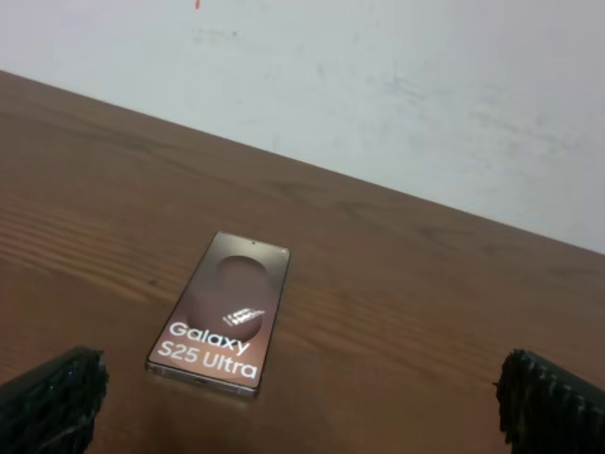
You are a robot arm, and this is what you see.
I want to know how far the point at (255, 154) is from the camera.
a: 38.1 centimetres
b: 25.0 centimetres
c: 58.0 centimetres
c
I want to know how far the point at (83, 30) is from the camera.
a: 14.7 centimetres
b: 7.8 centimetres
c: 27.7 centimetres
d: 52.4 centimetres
d
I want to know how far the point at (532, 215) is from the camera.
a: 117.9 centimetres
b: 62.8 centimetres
b
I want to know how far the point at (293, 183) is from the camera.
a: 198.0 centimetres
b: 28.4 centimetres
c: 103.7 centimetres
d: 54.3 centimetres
d
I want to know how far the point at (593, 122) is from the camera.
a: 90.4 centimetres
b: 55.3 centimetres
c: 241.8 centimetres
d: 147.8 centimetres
b
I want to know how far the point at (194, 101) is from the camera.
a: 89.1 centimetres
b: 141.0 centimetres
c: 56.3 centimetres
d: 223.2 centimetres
c
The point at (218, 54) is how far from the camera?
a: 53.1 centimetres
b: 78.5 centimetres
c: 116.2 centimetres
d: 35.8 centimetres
a
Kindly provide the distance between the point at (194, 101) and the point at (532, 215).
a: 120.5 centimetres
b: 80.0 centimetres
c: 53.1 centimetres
c
